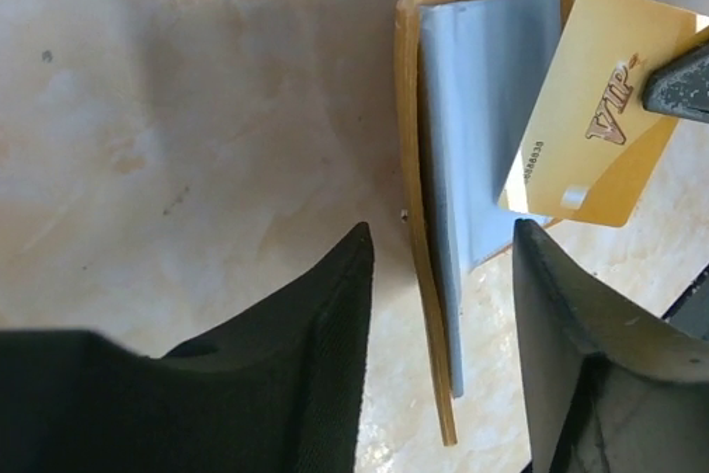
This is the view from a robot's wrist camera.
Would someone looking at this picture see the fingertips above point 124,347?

Yes.

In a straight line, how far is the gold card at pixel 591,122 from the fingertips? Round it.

Around 3 inches to the gold card at pixel 591,122.

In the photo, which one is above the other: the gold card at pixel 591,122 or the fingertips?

The gold card at pixel 591,122 appears above the fingertips in the photo.

